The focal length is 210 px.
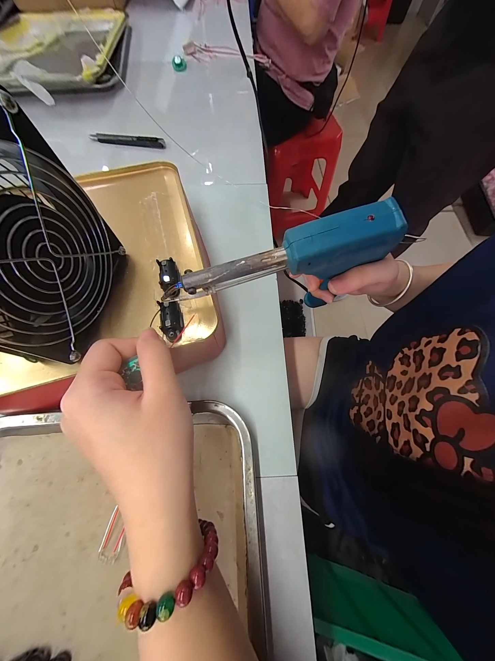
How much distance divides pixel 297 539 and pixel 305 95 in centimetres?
112.7

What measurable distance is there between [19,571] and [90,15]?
0.972 m

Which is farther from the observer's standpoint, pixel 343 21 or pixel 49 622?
pixel 343 21

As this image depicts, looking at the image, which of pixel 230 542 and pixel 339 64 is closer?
pixel 230 542

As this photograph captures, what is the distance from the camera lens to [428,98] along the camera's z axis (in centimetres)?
47.6

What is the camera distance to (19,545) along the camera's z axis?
0.177 meters

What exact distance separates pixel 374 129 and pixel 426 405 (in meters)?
0.866

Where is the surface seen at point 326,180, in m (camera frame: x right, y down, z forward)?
(0.390, -0.746, 1.053)

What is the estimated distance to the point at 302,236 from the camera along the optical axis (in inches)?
5.75

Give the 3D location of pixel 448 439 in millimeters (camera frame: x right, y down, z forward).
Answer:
(159, 86, 168)

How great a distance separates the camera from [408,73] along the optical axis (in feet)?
1.631

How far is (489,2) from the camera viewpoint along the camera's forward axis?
0.379 metres

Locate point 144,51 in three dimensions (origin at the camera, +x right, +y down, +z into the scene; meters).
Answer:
(-0.277, -0.750, 0.570)

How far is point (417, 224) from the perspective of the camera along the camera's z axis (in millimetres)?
627

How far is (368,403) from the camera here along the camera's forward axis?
300 millimetres

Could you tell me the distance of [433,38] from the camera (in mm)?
443

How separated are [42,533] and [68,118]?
64.3 cm

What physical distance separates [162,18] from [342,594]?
137.7 centimetres

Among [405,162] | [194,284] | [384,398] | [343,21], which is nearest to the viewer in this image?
[194,284]

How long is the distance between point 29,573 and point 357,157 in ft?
3.637

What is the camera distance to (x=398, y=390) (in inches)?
9.47

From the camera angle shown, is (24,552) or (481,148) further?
(481,148)

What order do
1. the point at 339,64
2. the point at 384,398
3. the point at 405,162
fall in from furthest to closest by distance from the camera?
the point at 339,64 → the point at 405,162 → the point at 384,398
